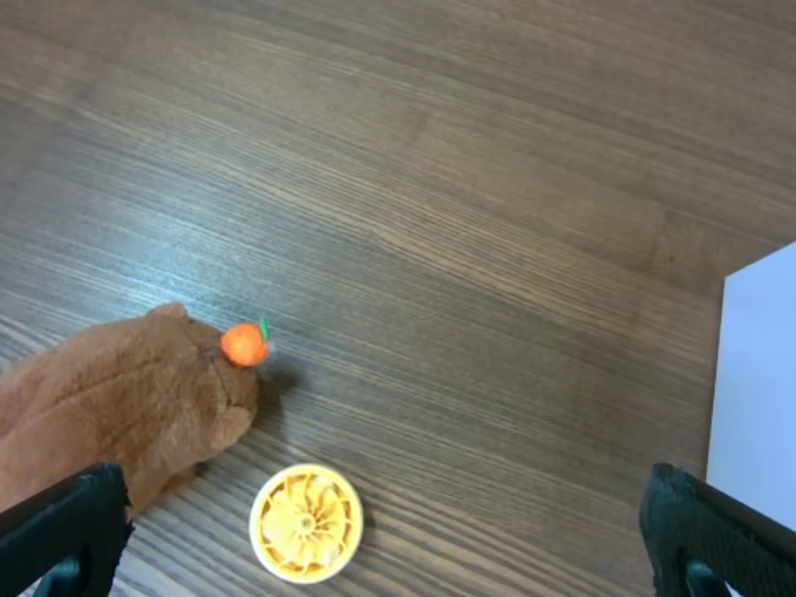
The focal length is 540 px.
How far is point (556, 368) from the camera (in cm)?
30.1
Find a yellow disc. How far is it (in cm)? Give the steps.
Position in the image: (307, 516)
Endpoints: (249, 524), (362, 524)
Apparent span = 362 - 249 = 113 px
Physical span ≈ 5.1 cm
Distance = focal length * physical span / apparent span = 540 * 5.1 / 113 = 24.4 cm
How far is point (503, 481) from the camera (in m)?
0.280
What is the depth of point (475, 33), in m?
0.374
